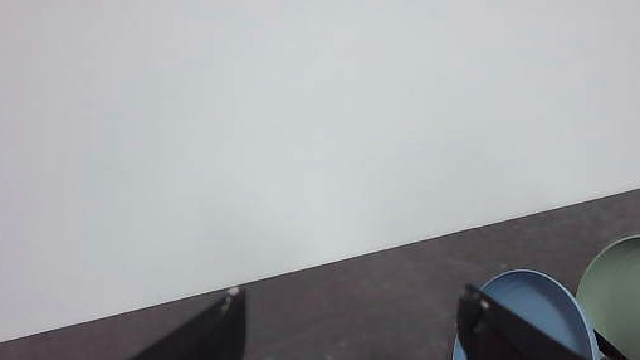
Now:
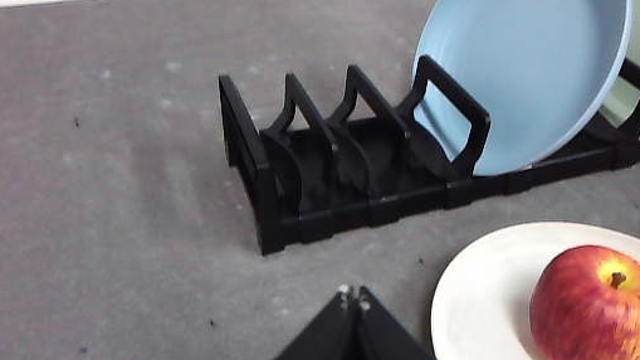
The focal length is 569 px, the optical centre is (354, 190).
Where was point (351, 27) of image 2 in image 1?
[404, 302]
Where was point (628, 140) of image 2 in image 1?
out of view
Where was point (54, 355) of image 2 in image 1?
out of view
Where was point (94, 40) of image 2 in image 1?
hidden
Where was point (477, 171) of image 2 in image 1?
out of view
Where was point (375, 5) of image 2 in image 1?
[423, 275]
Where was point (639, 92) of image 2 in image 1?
out of view
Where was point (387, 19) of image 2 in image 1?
[434, 291]
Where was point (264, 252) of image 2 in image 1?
out of view
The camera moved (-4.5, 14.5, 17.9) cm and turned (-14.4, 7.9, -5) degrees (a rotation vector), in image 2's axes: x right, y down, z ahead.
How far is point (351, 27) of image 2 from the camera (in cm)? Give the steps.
Match in image 1: (404, 302)
Lens distortion: small
Without the rotation = (404, 302) rotated by (14.4, -7.9, 5) degrees = (321, 158)
Disparity in y = 158 - 27 = 131 px
Pixels from centre = 158 - 190 = -32 px
Depth = (focal length · move down - pixels from centre · move ahead) / disparity = (569 · 14.5 - (-32) · 17.9) / 131 = (8250.5 - (-572.8)) / 131 = 8823.3 / 131 = 67.4 cm
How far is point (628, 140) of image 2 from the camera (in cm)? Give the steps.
Match in image 1: out of view, so can't triangulate
Depth by eye ≈ 47.8 cm
